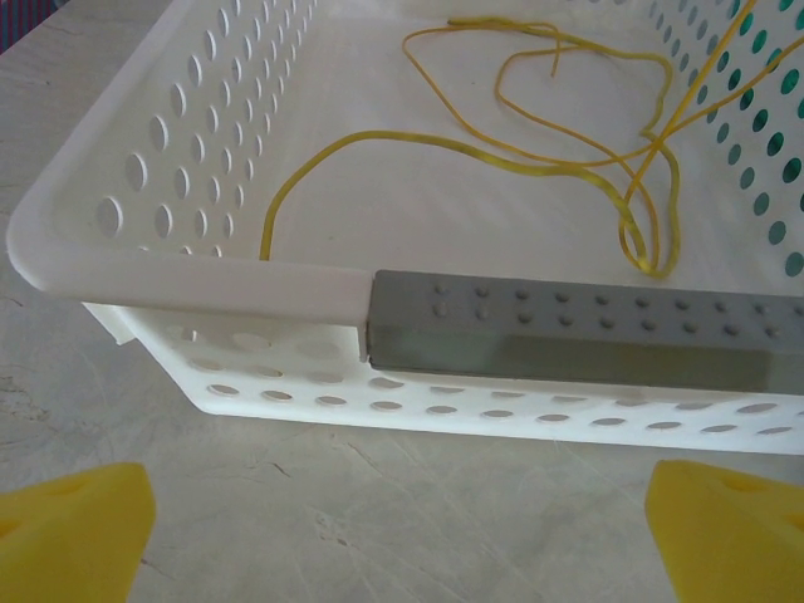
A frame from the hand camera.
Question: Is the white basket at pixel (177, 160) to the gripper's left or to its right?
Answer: Left, no doubt.

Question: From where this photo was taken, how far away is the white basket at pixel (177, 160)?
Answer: 0.133 m or so.

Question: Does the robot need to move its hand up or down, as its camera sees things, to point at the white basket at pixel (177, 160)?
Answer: Direction: up.

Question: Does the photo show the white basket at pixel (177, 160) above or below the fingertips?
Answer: In the photo, the white basket at pixel (177, 160) is above the fingertips.

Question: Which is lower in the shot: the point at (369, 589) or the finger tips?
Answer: In the shot, the point at (369, 589) appears lower than the finger tips.

